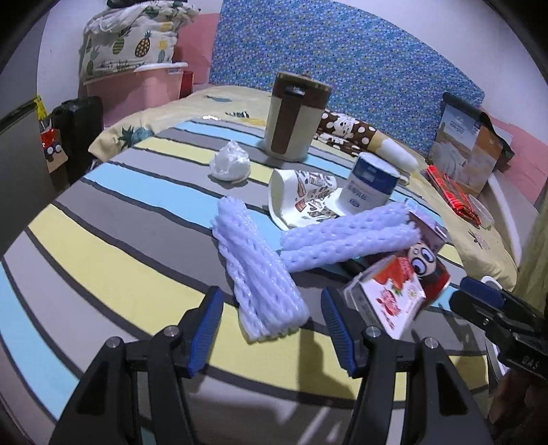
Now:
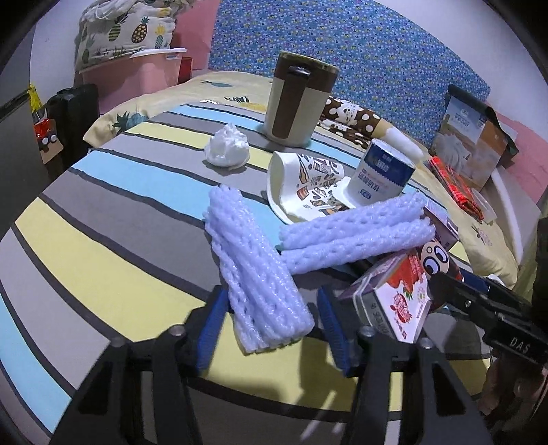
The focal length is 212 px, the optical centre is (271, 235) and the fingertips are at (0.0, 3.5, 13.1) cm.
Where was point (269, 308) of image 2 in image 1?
[272, 298]
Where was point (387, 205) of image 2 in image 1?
[375, 212]
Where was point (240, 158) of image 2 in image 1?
[242, 173]
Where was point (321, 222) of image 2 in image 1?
[315, 227]
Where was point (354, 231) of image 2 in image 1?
[344, 235]
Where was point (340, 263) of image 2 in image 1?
[331, 262]
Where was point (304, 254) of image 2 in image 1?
[299, 253]
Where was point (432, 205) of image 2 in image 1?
[420, 211]
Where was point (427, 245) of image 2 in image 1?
[414, 247]
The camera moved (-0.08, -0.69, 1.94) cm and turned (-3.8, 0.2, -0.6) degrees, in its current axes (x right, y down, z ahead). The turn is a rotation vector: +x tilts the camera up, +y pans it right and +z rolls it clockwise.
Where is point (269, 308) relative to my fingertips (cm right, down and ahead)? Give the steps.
Same point in image 1: (272, 298)
Lens distortion: small
With the camera's turn undone = (272, 298) rotated by (3.8, -0.2, 0.6) degrees = (271, 283)
Shift in y = 283 − 308 = -25 px
Pixels from centre = 283 − 235 = 48 px
Depth = (focal length × move down − pixels from centre × move ahead) / shift = (212 × (-0.69) − 48 × 1.94) / (-25) = (-146.28 − 93.12) / (-25) = -239.4 / (-25) = 9.6 cm
Right of the camera = (x − centre x) × depth / focal length = (269 − 271) × 9.6 / 212 = -0.1 cm
Down from the camera = (y − centre y) × depth / focal length = (308 − 235) × 9.6 / 212 = 3.3 cm
Offset = (right, down, depth) − fingertips = (-0.1, 3.3, 9.6) − (0.0, 3.5, 13.1) = (-0.1, -0.2, -3.5) cm
Would closing now pinch that exact spot? maybe
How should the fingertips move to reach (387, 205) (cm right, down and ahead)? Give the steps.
Same point in image 1: (375, 212)
Lens distortion: too large to triangulate
Depth ≈ 12.6 cm
Right of the camera ≈ 7.8 cm
Down from the camera ≈ -2.0 cm
Offset = (right, down, depth) − fingertips = (7.8, -2.0, 12.6) − (0.0, 3.5, 13.1) = (7.8, -5.5, -0.5) cm
Would closing now pinch that exact spot? no
